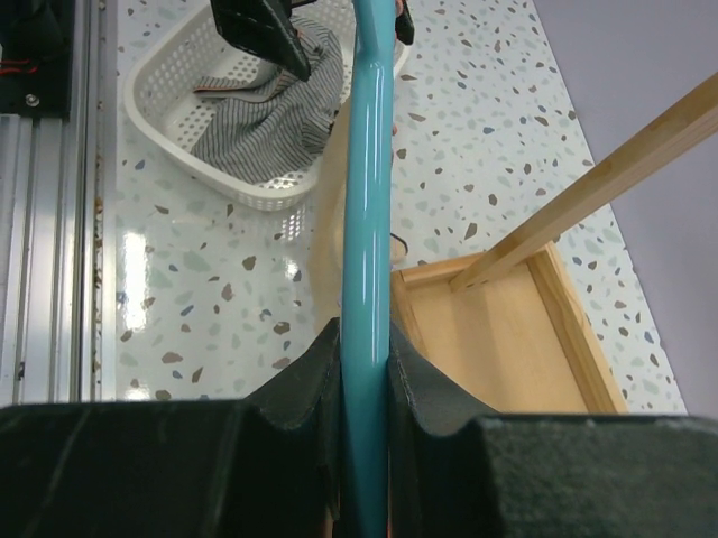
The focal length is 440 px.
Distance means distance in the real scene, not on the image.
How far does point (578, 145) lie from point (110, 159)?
689 millimetres

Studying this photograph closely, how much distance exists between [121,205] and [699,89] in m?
0.540

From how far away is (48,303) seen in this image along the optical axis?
45.0 cm

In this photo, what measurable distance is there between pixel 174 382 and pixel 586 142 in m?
0.710

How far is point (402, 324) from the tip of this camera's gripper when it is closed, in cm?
34.8

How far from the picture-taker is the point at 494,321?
0.569m

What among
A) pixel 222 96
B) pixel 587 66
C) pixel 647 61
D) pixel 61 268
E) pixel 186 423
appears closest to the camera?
pixel 186 423

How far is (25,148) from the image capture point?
0.496 meters

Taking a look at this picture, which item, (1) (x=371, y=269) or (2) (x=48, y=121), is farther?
(2) (x=48, y=121)

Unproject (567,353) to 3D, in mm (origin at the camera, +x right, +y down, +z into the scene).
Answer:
(260, 102, 573)

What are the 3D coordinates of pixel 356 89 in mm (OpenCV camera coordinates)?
(-3, -52, 122)

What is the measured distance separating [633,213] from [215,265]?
0.601 m

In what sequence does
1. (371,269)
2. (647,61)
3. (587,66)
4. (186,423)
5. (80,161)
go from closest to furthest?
(186,423), (371,269), (80,161), (647,61), (587,66)

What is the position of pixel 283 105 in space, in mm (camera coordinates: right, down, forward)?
(-106, -212, 549)

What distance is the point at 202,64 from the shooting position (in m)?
0.568

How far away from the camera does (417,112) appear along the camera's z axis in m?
0.662

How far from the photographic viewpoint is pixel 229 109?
0.542m

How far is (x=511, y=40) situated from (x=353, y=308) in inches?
32.53

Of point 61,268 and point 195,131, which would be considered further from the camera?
point 195,131

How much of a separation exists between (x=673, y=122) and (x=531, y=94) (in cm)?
51.8

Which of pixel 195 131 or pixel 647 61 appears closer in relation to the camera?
pixel 195 131

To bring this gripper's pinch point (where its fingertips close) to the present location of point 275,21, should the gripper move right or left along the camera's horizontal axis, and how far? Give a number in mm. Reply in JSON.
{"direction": "left", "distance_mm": 57}

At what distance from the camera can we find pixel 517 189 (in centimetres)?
65.8

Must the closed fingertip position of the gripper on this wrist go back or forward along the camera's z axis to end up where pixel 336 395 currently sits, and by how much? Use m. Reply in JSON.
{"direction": "back", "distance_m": 0.053}

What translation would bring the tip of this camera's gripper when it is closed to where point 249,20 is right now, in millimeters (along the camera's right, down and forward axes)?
(-77, -187, 141)

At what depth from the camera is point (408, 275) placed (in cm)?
50.8

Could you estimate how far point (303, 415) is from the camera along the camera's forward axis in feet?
0.227
